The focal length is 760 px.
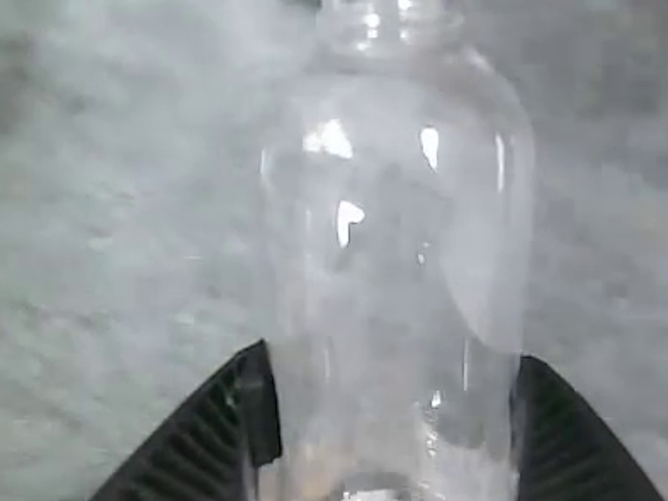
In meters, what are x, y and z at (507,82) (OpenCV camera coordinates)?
(0.038, -0.037, 0.165)

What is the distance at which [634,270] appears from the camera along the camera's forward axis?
0.575ft

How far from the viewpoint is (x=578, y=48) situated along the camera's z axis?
0.16 meters

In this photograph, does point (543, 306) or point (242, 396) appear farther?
point (543, 306)

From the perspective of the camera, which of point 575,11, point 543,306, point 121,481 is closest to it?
point 121,481

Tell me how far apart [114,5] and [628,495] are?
0.14 meters

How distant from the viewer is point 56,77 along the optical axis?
18.4 cm

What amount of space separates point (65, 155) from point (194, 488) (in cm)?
11.4

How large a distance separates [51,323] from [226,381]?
105 millimetres

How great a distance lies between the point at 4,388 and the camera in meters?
0.22

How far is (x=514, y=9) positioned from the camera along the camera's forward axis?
16.2cm

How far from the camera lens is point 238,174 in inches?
7.35

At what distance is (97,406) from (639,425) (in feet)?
0.48

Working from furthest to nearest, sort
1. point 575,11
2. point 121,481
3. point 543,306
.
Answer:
point 543,306, point 575,11, point 121,481

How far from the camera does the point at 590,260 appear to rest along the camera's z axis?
0.18 meters

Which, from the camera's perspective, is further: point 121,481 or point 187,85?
point 187,85

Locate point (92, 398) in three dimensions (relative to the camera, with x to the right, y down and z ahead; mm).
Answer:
(-65, 40, 218)

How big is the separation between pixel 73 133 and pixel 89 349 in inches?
2.30

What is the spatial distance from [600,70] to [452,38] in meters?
0.03

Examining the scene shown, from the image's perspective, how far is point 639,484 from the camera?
3.69 inches

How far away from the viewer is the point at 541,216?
176 millimetres

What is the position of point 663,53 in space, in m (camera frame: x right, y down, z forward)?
(0.070, -0.042, 0.157)

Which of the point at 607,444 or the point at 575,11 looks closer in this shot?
the point at 607,444
